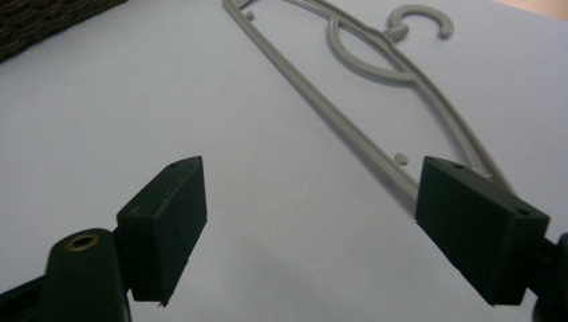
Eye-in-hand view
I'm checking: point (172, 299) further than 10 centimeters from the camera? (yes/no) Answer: Yes
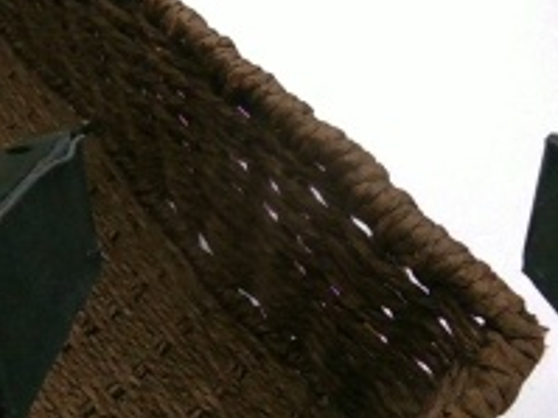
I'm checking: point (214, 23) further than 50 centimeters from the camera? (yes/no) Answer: No
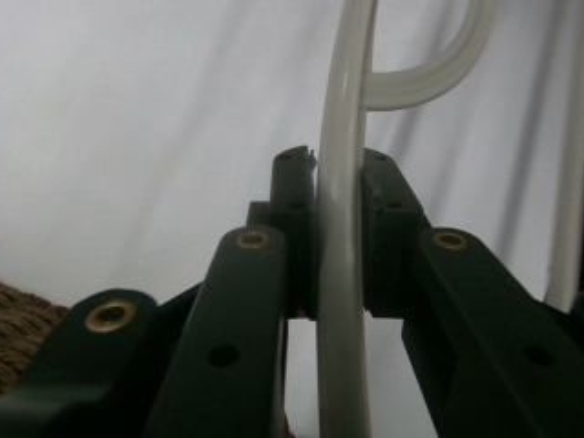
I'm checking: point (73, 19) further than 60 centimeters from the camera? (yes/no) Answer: No
